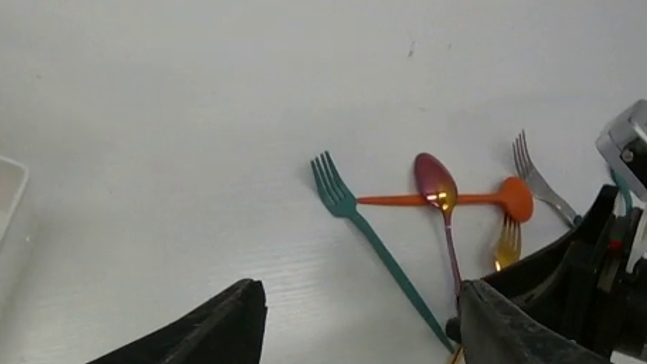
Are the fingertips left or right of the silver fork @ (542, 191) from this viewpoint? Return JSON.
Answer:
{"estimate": "left"}
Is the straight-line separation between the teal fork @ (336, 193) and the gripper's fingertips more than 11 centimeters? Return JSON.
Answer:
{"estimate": true}
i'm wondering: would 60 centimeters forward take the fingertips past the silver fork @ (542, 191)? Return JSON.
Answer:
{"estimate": true}
